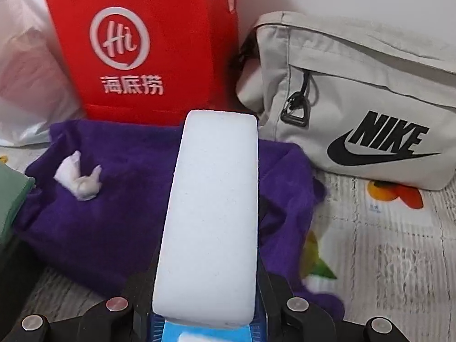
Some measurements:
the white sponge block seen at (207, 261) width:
0.029 metres.
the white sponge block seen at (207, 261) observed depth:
0.081 metres.
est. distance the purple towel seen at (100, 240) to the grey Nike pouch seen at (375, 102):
0.328 metres.
